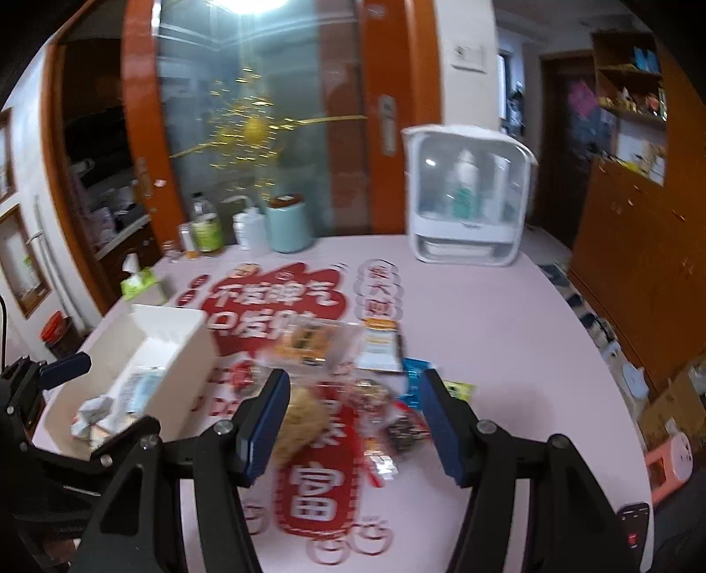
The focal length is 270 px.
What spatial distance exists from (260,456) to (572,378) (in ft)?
1.283

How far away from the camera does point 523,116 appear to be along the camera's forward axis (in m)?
1.814

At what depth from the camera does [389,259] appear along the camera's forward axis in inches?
21.46

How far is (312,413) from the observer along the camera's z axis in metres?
0.251

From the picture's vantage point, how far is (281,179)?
1.968 feet

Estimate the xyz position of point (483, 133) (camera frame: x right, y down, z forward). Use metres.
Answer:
(0.230, -0.300, 0.368)

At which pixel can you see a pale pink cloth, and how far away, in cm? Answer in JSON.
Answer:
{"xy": [485, 331], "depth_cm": 36.5}

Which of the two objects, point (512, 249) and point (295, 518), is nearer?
point (295, 518)

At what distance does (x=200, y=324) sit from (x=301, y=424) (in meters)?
0.180

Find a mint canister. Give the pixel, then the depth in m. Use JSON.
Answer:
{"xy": [288, 225], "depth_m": 0.556}

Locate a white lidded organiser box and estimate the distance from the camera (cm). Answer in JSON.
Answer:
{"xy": [467, 199], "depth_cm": 44.5}

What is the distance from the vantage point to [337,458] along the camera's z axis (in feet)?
0.791

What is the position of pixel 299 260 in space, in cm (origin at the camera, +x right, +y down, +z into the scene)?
(-11.6, -9.1, 56.9)

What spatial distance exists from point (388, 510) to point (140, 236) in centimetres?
168.8

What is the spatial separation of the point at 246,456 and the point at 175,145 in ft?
2.605

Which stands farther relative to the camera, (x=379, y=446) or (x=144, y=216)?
(x=144, y=216)

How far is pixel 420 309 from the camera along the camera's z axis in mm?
415

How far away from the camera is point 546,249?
1.915 m

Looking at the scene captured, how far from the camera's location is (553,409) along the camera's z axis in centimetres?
24.5

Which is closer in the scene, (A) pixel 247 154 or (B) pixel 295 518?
(B) pixel 295 518
